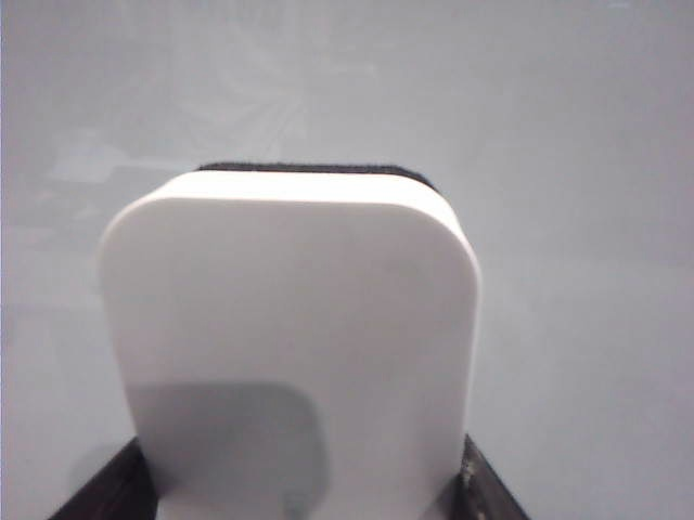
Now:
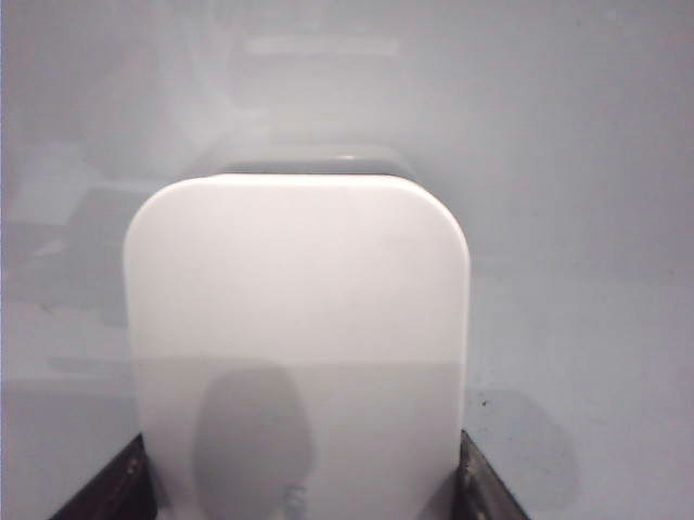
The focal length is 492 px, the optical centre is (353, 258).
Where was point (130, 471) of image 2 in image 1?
on the gripper
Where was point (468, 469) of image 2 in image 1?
on the gripper
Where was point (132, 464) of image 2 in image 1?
on the gripper
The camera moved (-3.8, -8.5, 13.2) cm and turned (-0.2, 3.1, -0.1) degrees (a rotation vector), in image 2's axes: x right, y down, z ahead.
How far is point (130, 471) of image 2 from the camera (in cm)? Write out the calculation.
Same point in image 1: it moves with the camera, so can't triangulate
Depth by eye ≈ 8.6 cm
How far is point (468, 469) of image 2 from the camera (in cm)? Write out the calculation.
Same point in image 1: it moves with the camera, so can't triangulate
Depth by eye ≈ 9.0 cm
